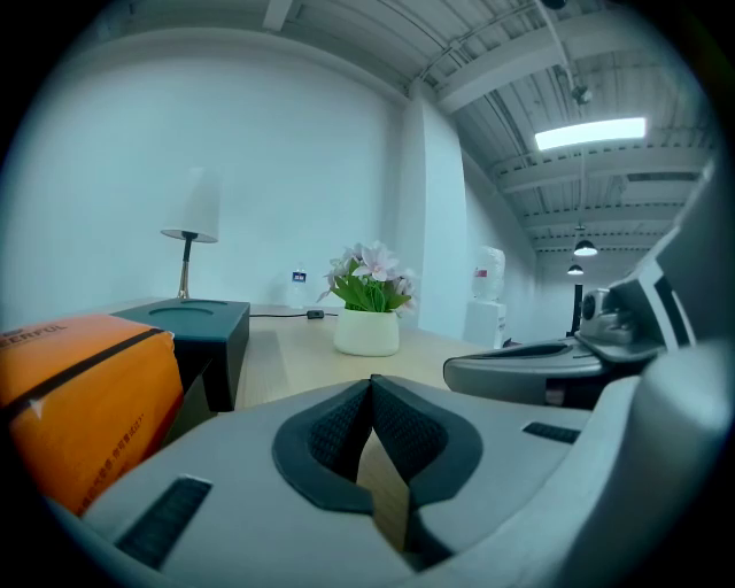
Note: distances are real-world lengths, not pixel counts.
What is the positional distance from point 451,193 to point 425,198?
0.327m

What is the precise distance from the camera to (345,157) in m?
0.883

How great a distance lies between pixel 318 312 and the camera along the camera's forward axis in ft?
1.884

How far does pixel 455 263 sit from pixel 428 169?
65.4cm

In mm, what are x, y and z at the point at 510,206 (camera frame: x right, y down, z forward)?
(2624, -1622, 2500)

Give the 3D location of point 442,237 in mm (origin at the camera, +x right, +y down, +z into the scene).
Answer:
(469, -359, 1035)

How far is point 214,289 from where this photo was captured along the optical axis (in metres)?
0.611

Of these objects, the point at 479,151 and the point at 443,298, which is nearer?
the point at 443,298

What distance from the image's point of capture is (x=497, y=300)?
1317 millimetres

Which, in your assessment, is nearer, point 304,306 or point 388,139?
point 304,306

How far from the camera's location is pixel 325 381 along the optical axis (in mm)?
193

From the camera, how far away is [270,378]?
17.7 centimetres

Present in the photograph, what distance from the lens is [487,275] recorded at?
1.304m

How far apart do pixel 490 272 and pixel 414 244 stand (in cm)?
80.4

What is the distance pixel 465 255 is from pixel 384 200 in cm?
72.1

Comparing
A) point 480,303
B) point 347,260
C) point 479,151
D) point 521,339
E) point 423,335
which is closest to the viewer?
point 347,260

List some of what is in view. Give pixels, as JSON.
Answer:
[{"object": "pack", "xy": [80, 401]}, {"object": "container", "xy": [188, 322]}]

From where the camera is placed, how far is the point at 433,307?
102.4 cm
